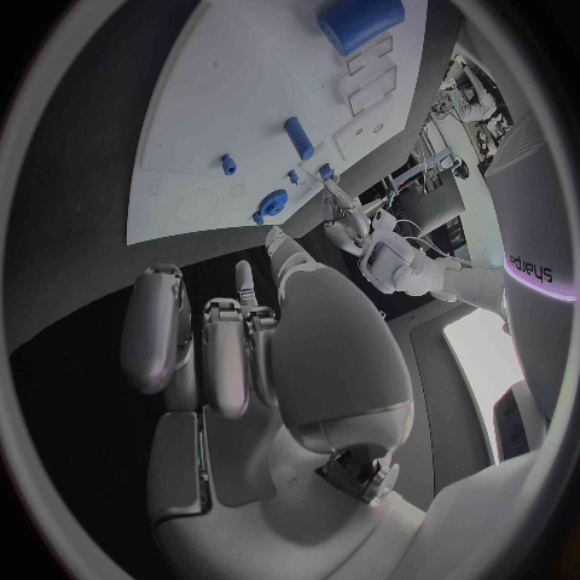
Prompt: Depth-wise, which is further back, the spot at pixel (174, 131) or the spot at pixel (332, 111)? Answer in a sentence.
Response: Between the spot at pixel (174, 131) and the spot at pixel (332, 111), the more distant from the lens is the spot at pixel (332, 111).

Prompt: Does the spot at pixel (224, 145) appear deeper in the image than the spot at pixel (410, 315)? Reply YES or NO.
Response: NO.

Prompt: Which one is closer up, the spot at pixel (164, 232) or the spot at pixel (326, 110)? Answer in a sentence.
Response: Comparing the spot at pixel (164, 232) with the spot at pixel (326, 110), the nearer to the camera is the spot at pixel (326, 110).

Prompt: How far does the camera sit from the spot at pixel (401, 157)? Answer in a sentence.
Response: Relative to the camera, the spot at pixel (401, 157) sits at a depth of 437 mm.

